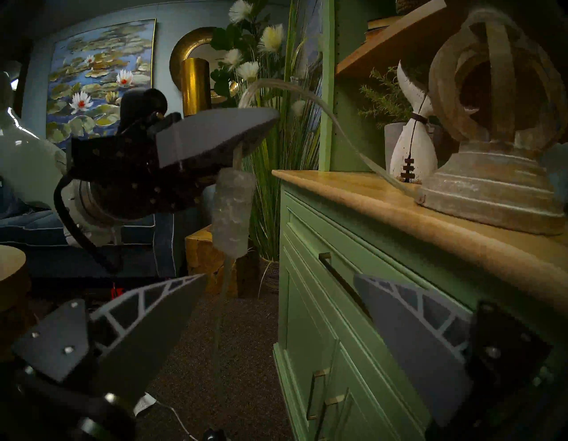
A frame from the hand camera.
(1) Compute the depth of the spot at x=167, y=46 in camera coordinates. I need it in m.
Solution: 1.705 meters
(2) Is the spot at x=274, y=20 more than 3 meters from where the picture was taken?
Solution: nope
(3) depth from camera for the light near x=492, y=173
I need it in m.
Solution: 0.126 meters
(4) quick check: the inline switch near x=231, y=212 or the spot at x=340, y=142 closer to cam?
Solution: the inline switch near x=231, y=212
